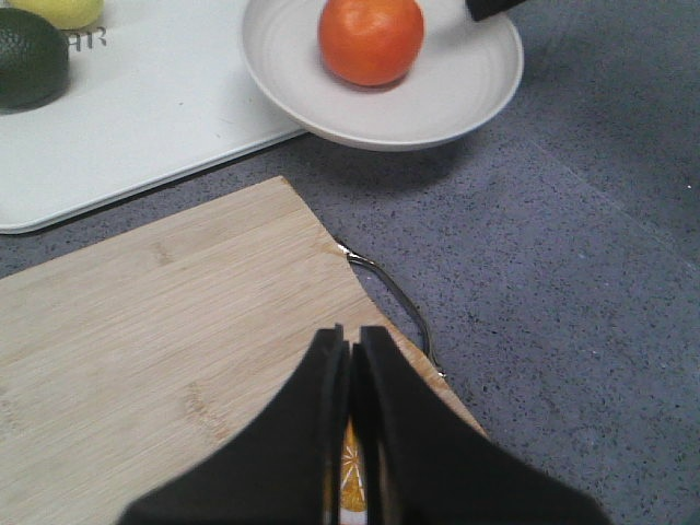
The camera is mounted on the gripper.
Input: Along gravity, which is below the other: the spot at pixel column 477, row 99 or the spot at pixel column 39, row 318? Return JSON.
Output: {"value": "spot at pixel column 39, row 318"}
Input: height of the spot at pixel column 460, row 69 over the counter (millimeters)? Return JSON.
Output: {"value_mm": 66}
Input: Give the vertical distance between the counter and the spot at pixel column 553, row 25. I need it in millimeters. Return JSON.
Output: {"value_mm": 0}
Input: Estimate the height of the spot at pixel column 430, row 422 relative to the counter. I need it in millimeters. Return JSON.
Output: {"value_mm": 210}
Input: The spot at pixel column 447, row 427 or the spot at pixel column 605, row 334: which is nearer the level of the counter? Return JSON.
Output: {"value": "spot at pixel column 605, row 334"}
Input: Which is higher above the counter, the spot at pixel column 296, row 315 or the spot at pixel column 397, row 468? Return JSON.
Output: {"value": "spot at pixel column 397, row 468"}
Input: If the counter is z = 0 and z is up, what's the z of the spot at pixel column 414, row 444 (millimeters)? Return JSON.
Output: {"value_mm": 214}
